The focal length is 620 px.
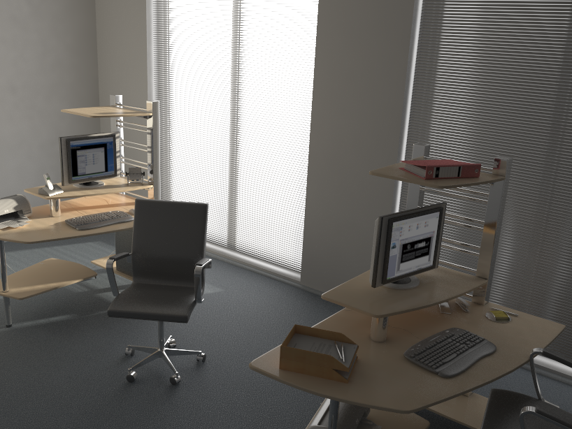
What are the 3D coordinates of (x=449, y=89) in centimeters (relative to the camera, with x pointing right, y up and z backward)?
(113, 86, -434)

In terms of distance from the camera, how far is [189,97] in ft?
19.4

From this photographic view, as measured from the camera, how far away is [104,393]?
3716 mm

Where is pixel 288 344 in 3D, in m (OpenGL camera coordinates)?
(0.01, -0.59, -2.80)

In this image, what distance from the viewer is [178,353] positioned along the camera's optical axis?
13.3 ft

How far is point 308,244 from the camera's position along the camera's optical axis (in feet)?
17.3

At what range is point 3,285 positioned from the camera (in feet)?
14.2

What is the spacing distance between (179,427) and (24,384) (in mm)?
1076

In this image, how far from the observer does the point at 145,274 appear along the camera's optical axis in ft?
13.5

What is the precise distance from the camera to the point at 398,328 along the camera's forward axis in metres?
3.17

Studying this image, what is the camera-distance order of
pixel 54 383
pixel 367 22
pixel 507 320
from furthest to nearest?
pixel 367 22
pixel 54 383
pixel 507 320

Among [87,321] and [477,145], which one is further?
[87,321]

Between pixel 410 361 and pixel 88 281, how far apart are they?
3.35 metres

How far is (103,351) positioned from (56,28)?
3.52 m

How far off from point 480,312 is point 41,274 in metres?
3.22

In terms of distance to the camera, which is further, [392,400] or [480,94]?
[480,94]

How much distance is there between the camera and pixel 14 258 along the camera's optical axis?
18.7ft

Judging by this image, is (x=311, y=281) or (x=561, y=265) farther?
(x=311, y=281)

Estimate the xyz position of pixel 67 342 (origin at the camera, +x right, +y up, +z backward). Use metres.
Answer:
(-1.53, -0.90, -4.28)

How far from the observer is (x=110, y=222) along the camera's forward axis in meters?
4.52

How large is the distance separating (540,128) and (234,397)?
257 centimetres

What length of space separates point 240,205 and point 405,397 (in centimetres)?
344

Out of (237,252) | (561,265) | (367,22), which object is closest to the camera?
(561,265)
